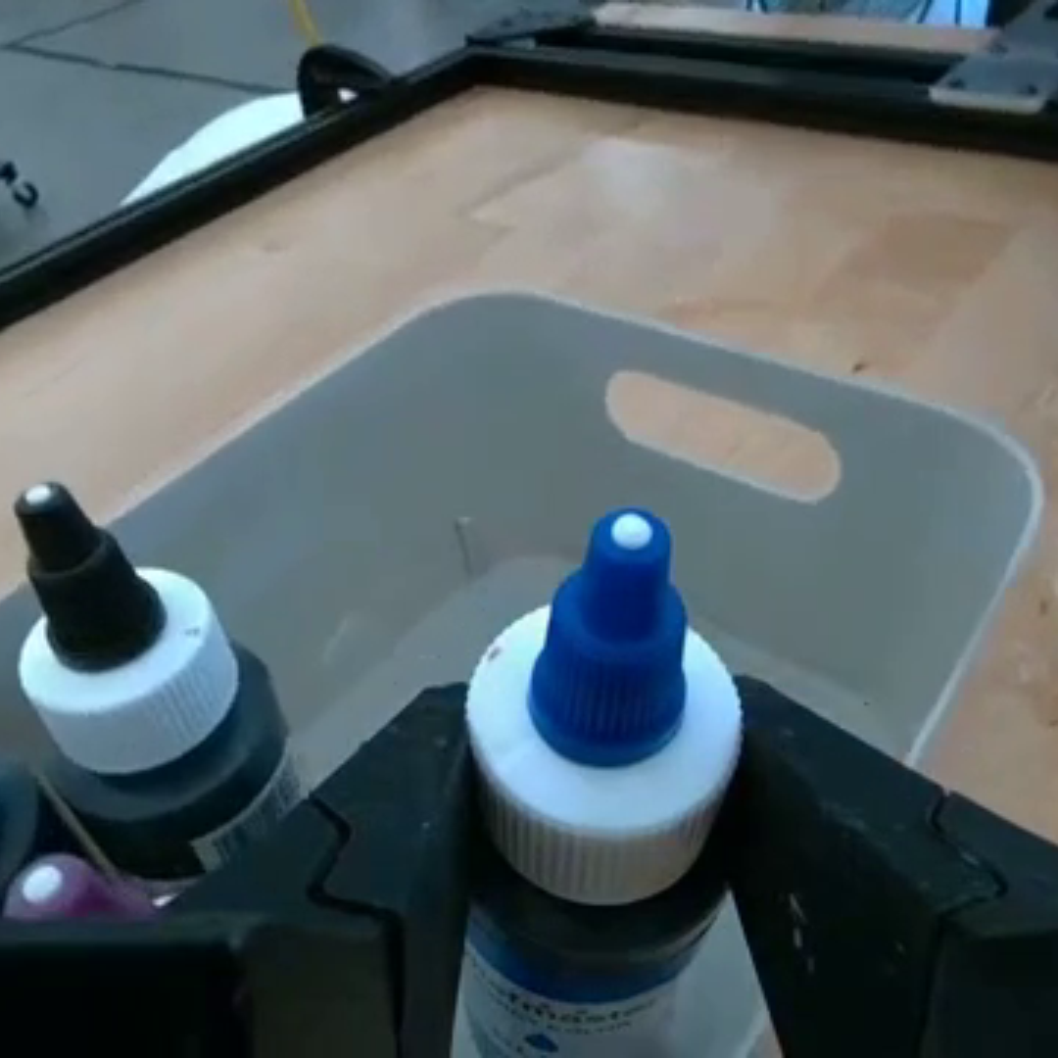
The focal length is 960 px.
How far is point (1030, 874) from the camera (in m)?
0.062
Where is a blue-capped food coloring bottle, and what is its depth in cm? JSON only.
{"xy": [609, 692], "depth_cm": 8.3}
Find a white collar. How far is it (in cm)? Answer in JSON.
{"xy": [583, 827], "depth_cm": 8.5}
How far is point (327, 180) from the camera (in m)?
0.516
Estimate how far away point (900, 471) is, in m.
0.180
